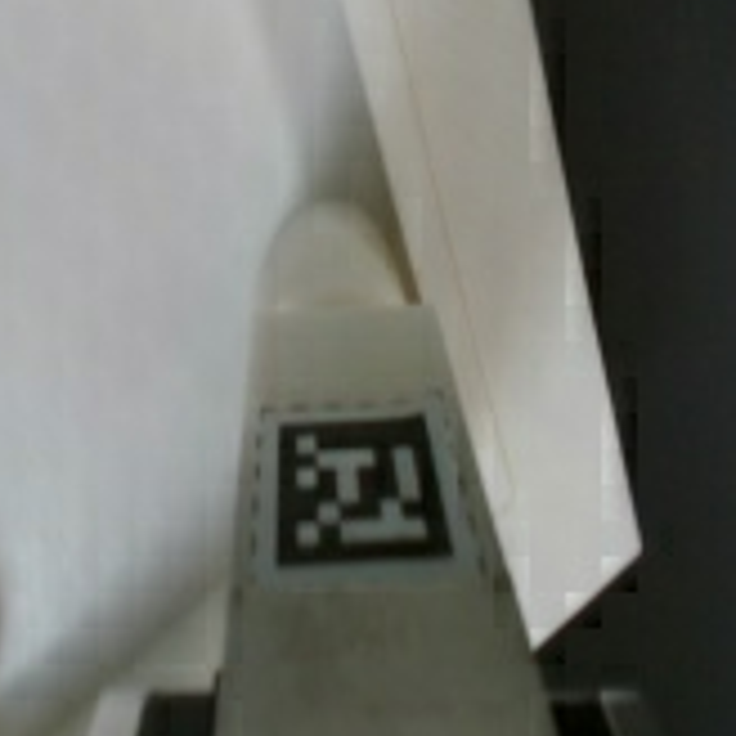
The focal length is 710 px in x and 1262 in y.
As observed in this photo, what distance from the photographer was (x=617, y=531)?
0.473ft

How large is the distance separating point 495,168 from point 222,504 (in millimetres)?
74

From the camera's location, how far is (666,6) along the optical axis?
0.152m

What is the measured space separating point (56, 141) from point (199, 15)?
0.032 metres

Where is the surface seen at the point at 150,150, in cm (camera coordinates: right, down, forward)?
(-4.4, -2.5, 14.1)

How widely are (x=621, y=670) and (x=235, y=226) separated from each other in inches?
4.63

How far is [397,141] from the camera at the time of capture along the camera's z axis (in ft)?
0.398

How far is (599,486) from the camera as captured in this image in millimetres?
141

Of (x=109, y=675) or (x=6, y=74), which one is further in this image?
(x=109, y=675)

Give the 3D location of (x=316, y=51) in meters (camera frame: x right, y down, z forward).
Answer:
(-0.010, -0.036, 0.141)

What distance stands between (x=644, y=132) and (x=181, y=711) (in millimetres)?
122

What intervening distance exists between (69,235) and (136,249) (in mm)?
13

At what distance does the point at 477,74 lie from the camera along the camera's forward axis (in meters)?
0.120

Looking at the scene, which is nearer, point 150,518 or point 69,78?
point 69,78

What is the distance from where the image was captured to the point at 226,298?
0.489ft

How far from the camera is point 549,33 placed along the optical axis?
0.491 feet

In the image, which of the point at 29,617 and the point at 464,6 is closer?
the point at 464,6

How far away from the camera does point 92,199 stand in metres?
0.141

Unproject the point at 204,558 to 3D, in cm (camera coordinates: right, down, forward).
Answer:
(-3.8, 2.5, 16.0)

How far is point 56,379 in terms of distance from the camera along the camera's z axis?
14.7 centimetres

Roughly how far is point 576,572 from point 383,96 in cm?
6.7
